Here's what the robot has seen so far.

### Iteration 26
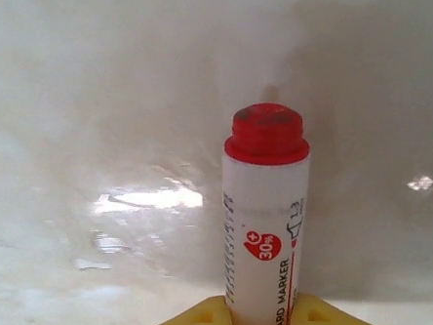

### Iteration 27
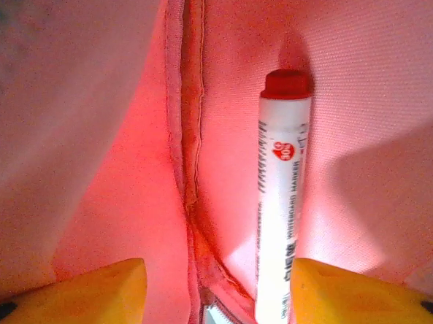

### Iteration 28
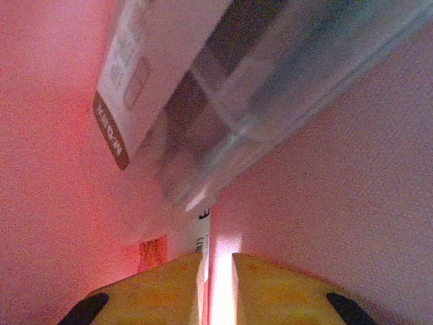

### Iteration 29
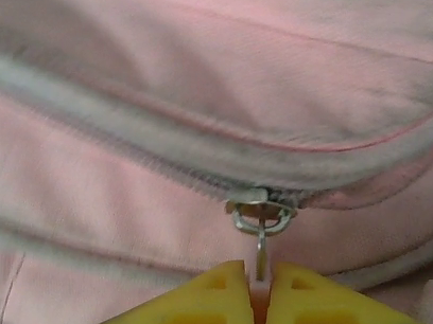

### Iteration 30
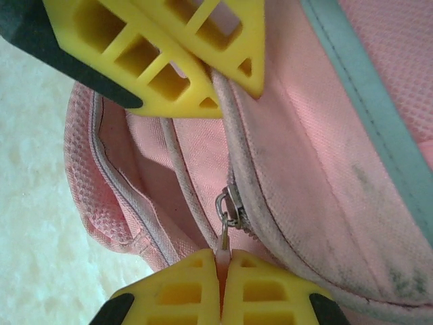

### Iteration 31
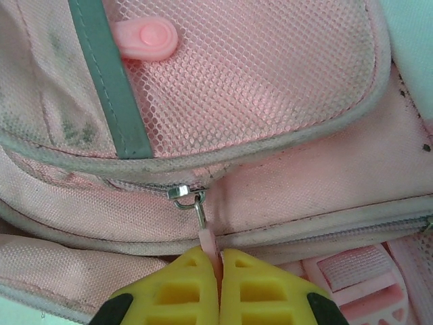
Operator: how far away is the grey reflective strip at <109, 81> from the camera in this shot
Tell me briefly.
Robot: I'd say 76 millimetres.
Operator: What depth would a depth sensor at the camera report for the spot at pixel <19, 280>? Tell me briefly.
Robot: Close to 85 millimetres.
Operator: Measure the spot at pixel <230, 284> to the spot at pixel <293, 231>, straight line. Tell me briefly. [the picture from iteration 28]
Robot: I'd say 34 millimetres.
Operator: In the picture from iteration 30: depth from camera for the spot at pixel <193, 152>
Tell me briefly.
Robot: I'd estimate 114 millimetres.
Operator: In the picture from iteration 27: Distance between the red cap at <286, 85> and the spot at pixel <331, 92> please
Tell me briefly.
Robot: 13 millimetres
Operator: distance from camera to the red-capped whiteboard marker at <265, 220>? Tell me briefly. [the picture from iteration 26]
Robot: I'd say 70 millimetres.
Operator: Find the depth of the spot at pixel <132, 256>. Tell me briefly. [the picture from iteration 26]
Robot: Depth: 106 millimetres.
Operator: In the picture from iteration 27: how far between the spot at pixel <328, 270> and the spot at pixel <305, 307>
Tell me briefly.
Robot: Best guess: 13 millimetres.
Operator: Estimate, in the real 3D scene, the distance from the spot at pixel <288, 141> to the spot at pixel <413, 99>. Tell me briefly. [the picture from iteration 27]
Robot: Somewhere around 34 millimetres.
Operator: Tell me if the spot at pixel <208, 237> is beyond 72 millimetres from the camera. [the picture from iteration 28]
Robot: Yes.
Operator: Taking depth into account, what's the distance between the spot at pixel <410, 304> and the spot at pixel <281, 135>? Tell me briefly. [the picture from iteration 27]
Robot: Looks like 53 millimetres.
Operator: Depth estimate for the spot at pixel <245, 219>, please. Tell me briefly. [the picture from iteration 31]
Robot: About 93 millimetres from the camera.
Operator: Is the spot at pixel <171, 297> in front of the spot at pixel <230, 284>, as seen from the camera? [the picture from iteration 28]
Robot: Yes.
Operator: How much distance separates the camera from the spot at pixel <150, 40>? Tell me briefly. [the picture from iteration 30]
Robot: The spot at pixel <150, 40> sits about 66 millimetres away.
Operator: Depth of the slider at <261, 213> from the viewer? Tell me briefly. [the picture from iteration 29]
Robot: 92 millimetres, roughly.
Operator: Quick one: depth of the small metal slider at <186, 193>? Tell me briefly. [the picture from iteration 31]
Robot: Somewhere near 83 millimetres.
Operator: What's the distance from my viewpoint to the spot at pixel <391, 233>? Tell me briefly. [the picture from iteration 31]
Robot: Maybe 97 millimetres.
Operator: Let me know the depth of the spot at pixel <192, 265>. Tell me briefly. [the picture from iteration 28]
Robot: That's 79 millimetres.
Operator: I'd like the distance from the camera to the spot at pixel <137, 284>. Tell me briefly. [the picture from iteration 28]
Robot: I'd say 68 millimetres.
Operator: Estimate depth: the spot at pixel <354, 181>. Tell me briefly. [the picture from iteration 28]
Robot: 62 millimetres or so.
